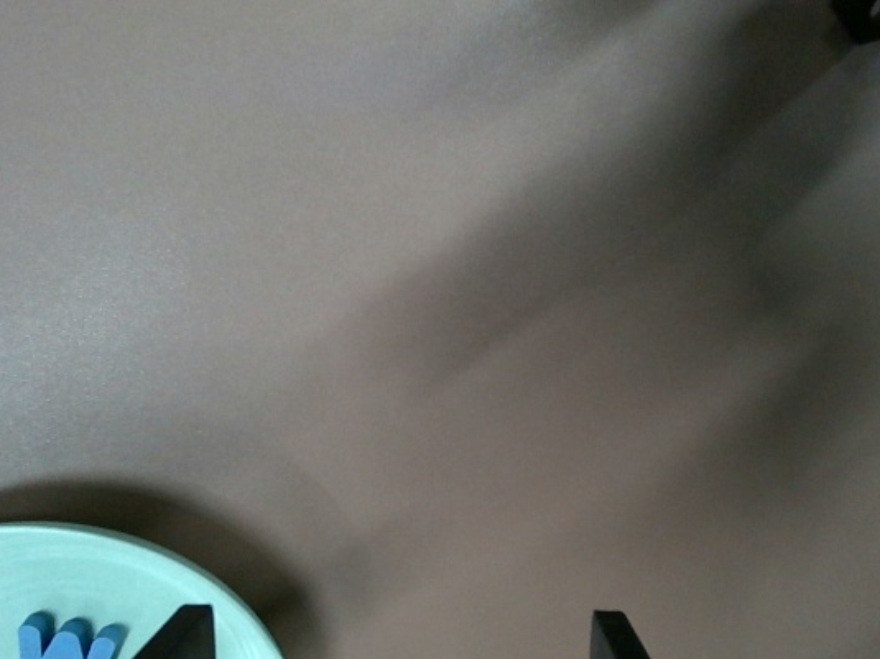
1. Tell me: right or left, which direction moves the gripper toward the blue W-shaped letter?
left
2. Would the fingertips end up beyond the blue W-shaped letter if the gripper moved forward exactly 8 centimetres? Reply YES or NO.
NO
